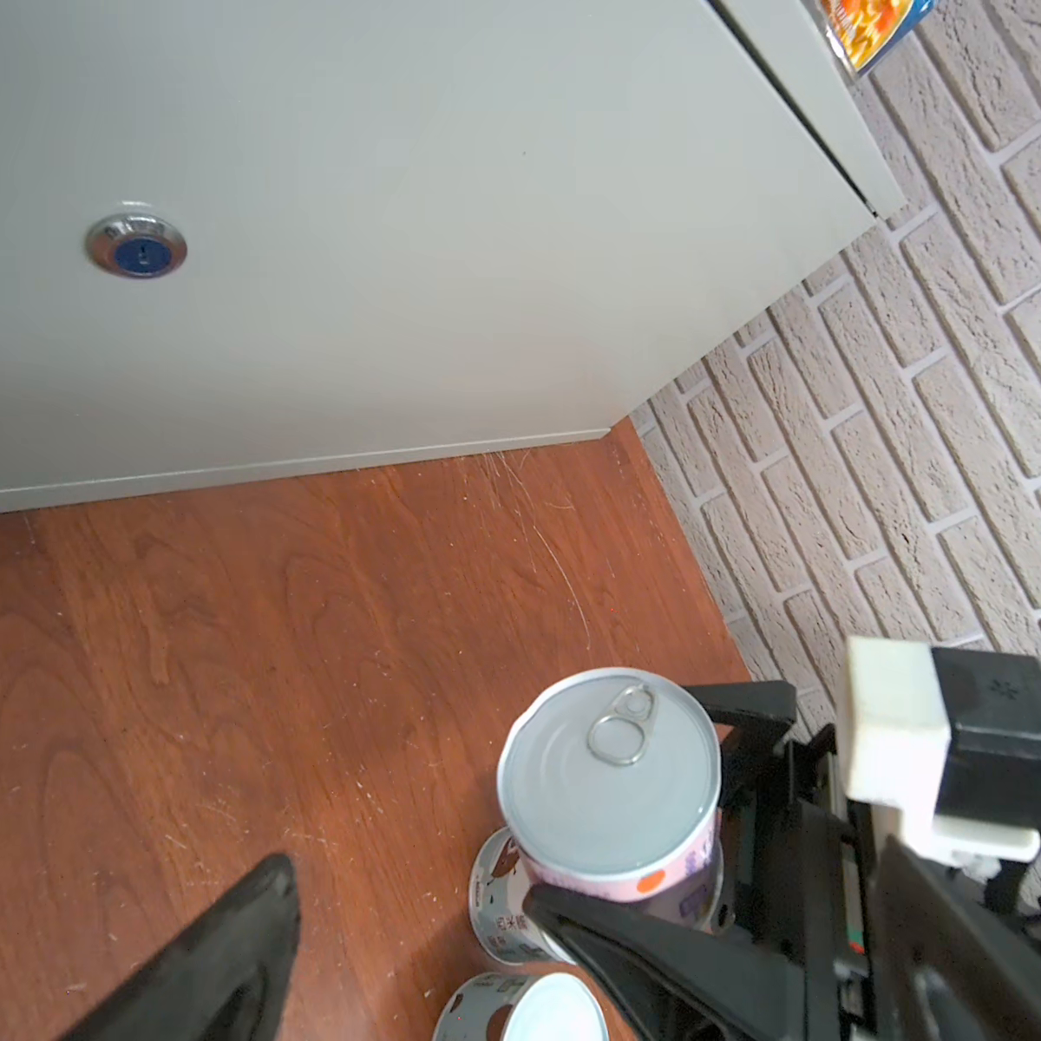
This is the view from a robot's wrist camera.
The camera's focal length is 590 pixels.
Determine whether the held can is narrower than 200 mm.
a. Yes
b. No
a.
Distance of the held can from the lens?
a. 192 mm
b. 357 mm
a.
